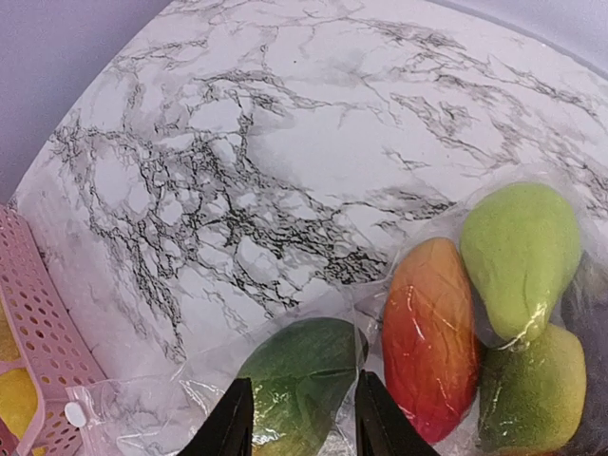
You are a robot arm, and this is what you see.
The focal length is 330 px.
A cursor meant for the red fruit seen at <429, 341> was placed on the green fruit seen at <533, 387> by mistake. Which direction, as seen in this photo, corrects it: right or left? left
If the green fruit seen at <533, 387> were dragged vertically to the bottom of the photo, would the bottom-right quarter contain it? yes
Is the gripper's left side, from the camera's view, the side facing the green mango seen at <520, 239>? no
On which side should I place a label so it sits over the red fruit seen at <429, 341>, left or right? right
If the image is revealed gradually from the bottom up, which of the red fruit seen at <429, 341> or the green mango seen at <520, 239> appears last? the green mango
